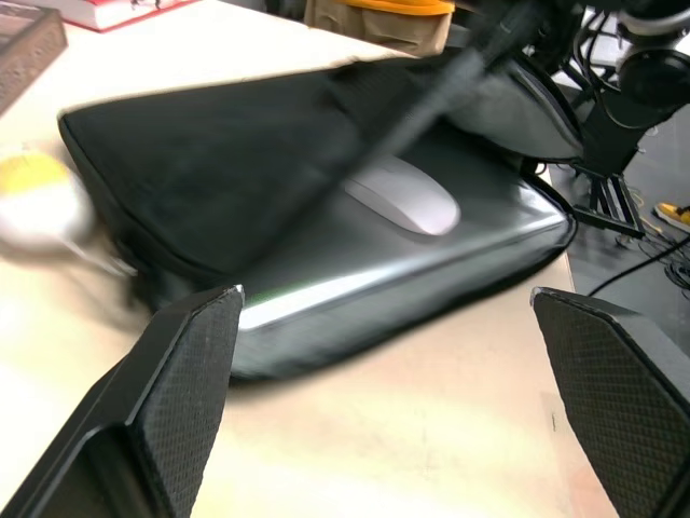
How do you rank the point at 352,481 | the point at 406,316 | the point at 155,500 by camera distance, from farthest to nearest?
the point at 406,316, the point at 352,481, the point at 155,500

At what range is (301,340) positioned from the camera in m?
0.231

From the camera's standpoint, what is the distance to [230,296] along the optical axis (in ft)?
0.304

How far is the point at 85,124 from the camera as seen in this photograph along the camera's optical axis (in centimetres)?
31.5

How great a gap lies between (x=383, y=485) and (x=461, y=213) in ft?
0.677

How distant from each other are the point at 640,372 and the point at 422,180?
27.4 centimetres

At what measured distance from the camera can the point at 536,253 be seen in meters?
0.322

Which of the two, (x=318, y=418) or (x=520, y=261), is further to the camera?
(x=520, y=261)

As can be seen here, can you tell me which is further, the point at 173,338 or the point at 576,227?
the point at 576,227

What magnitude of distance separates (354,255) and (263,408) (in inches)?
4.37

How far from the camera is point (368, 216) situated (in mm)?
308

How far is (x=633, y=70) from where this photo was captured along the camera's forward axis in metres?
0.432

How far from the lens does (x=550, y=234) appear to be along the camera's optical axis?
336mm

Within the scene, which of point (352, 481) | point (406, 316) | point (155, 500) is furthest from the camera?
point (406, 316)

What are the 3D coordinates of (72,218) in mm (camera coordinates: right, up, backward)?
(-174, 23, -270)

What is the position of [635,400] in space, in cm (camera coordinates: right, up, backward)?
(4.6, -2.3, -6.6)

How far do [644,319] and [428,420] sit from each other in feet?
0.516

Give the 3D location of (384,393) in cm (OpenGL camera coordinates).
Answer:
(2.1, -7.2, -22.1)

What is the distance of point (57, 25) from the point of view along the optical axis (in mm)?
470

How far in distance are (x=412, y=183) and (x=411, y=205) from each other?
24 mm

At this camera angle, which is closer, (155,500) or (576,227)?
(155,500)

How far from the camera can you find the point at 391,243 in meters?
0.290
